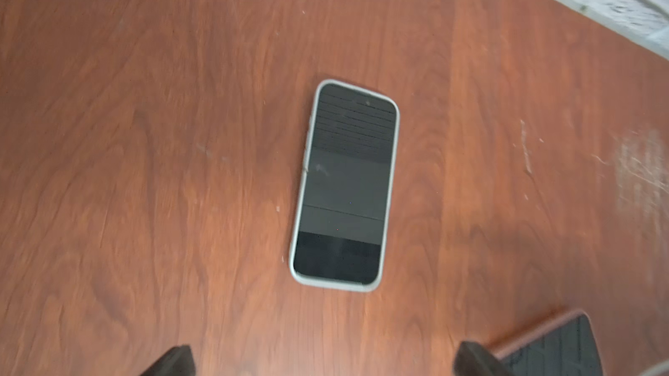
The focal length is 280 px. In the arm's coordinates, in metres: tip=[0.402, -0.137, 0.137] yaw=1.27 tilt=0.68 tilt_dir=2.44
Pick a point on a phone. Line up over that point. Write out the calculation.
Phone: pixel (337, 250)
Spot straight below the gripper: (280, 287)
Gap right in the picture ≈ 0.041 m
Gap up in the picture ≈ 0.024 m
Picture right, in the arm's axes = (cos(yaw), sin(yaw)) = (cos(1.27), sin(1.27)) = (0.296, 0.955)
Picture up, in the arm's axes = (-sin(yaw), cos(yaw)) = (-0.955, 0.296)
Move = gap right * picture right + gap up * picture up = 0.041 * (0.296, 0.955) + 0.024 * (-0.955, 0.296) = (-0.011, 0.046) m
New position = tip + move = (0.402, -0.137) + (-0.011, 0.046) = (0.391, -0.091) m
Distance to move = sqrt((-0.011)^2 + 0.046^2) = 0.047 m
Lined up to begin with (within 0.02 m)? 0.047 >= 0.02, so no
